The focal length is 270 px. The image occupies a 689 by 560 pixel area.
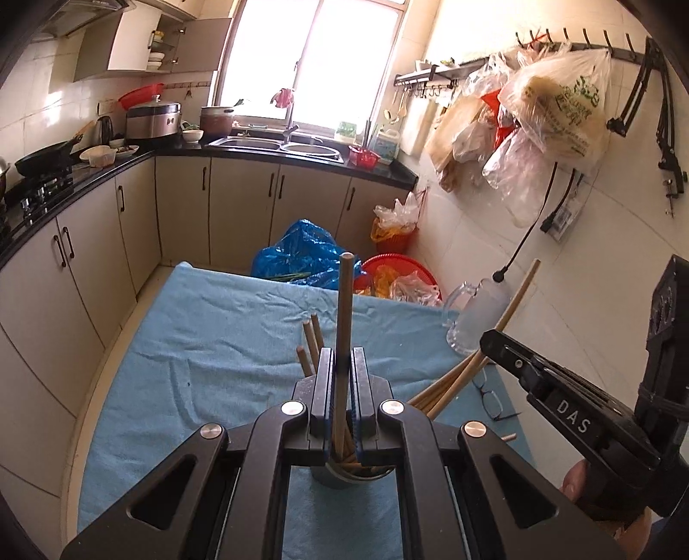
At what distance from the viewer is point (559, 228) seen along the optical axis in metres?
0.464

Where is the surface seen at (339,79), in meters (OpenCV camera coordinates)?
(-0.021, -1.412, 1.389)

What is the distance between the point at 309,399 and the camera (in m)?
0.086

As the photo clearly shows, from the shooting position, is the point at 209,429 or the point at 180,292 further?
the point at 180,292

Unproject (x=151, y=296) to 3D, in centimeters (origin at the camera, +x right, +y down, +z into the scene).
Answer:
(-110.1, 5.3, 123.7)

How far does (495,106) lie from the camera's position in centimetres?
52.4

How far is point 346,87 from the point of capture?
1432mm

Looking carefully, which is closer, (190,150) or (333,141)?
(190,150)

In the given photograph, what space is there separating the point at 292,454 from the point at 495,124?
34.51 inches

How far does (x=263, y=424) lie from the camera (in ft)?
0.229

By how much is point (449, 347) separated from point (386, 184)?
1027mm

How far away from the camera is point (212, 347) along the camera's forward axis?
0.369 meters

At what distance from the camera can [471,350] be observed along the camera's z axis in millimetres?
503

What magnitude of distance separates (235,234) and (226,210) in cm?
15.9

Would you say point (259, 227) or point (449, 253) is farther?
point (259, 227)

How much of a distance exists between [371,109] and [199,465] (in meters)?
1.966

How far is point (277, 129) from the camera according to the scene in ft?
5.015
